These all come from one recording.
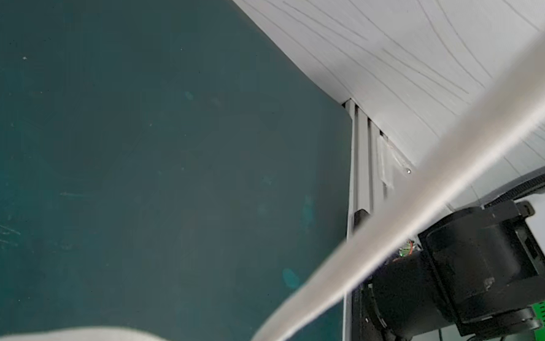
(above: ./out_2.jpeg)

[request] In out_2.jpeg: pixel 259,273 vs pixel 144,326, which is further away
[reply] pixel 259,273
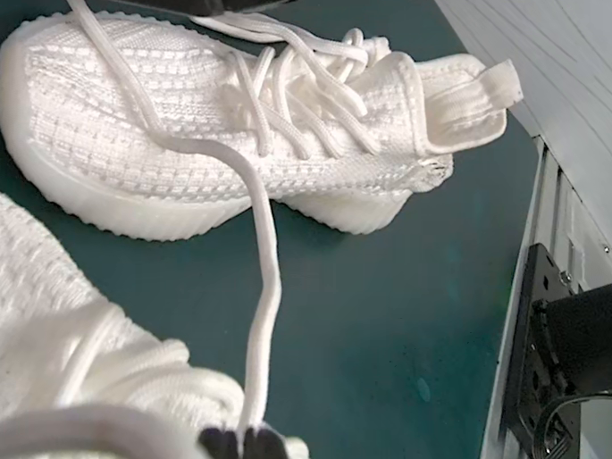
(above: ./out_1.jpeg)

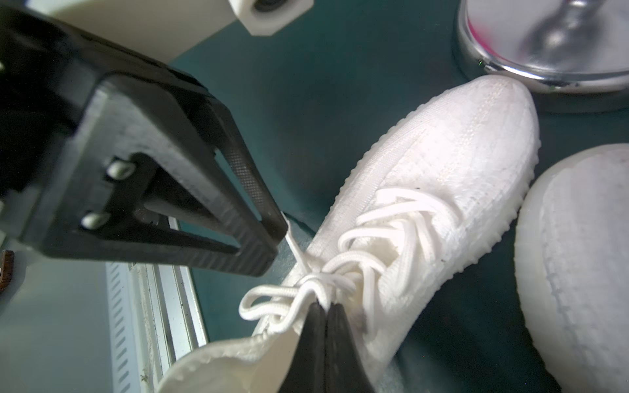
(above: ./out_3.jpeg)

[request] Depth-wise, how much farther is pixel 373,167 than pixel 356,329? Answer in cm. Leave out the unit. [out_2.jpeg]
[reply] 21.0
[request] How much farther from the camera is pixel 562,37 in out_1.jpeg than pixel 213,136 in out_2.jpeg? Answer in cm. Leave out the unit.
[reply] 32.8
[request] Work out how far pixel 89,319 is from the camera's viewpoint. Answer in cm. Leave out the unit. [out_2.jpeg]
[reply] 21.4
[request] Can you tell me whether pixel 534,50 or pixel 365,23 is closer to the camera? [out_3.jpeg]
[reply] pixel 534,50
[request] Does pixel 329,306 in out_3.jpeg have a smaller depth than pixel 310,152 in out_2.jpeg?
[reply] yep
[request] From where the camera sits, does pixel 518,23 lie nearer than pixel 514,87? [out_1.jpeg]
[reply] nope
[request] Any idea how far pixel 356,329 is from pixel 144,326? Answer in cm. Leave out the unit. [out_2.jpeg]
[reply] 20.2
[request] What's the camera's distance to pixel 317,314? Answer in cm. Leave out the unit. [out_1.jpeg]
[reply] 31.0
